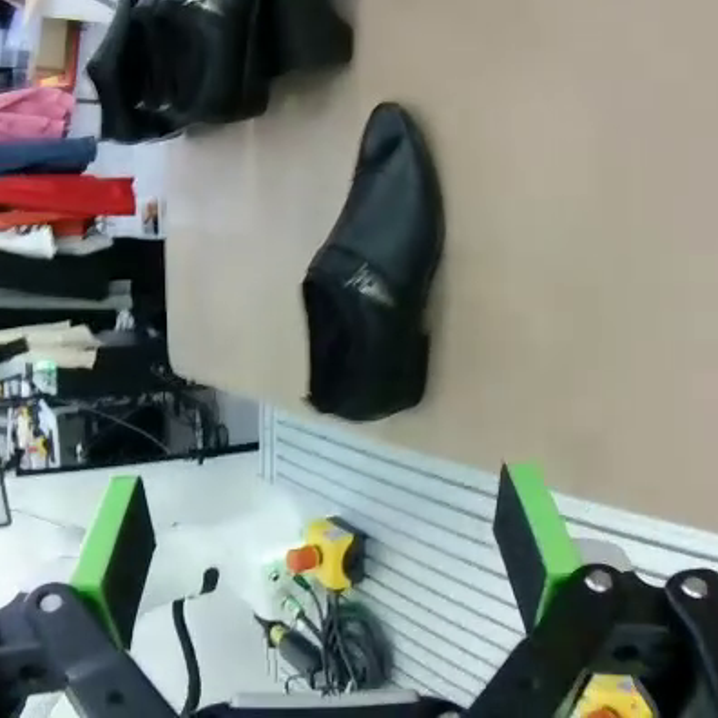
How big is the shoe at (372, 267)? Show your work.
True span ≈ 27.6 cm
Endpoints: (353, 420), (393, 103)
Apparent span = √((393 - 353)² + (420 - 103)²) = 320 px
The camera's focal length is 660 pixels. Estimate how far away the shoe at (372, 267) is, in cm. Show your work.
Depth = focal length · true span / apparent span = 660 · 27.6 / 320 = 56.9 cm
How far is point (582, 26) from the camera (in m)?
0.413
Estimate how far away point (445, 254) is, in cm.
55.0
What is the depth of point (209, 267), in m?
0.959
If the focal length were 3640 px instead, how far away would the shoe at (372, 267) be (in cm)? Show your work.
Depth = focal length · true span / apparent span = 3640 · 27.6 / 320 = 313.9 cm
